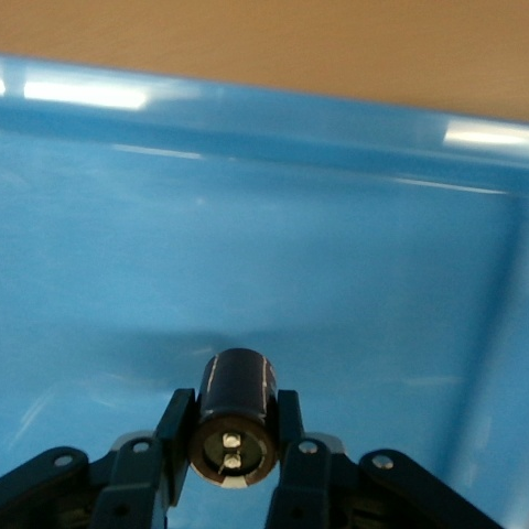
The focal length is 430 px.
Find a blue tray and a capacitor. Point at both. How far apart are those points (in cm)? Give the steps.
Blue tray: at (115, 226), depth ≈ 17.1 cm
Capacitor: at (231, 443), depth ≈ 13.4 cm
Offset across the image ≈ 8.7 cm
Depth offset = 17.1 - 13.4 = 3.7 cm
Distance = √(offset across the image² + depth offset²) = √(8.7² + 3.7²) = 9.5 cm
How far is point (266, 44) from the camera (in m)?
0.152
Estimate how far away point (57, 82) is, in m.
0.134
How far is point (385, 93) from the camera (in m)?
0.159
